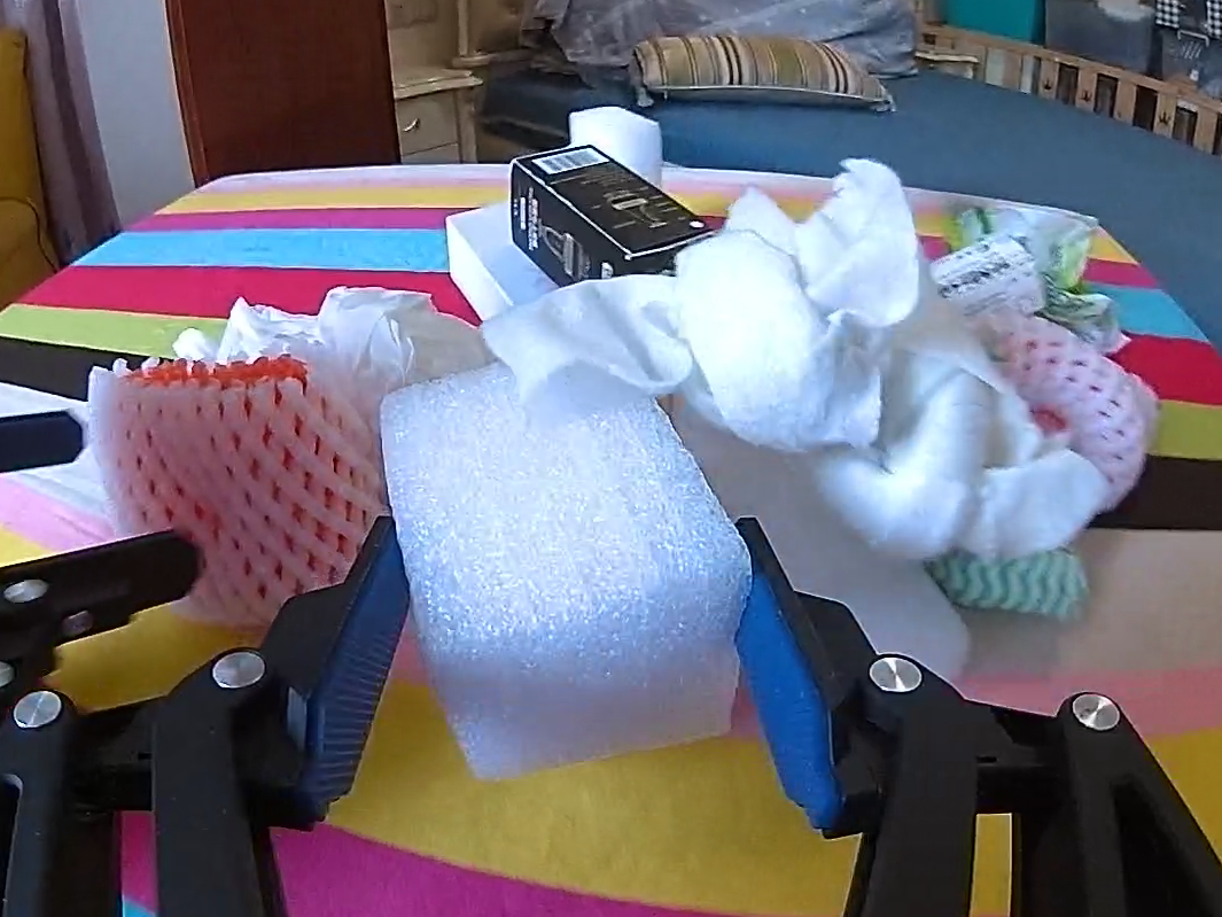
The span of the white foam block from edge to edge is 0.051 m.
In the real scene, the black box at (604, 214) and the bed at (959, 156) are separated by 1.113 m, point to point.
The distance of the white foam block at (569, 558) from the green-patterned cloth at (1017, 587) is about 0.131 m.
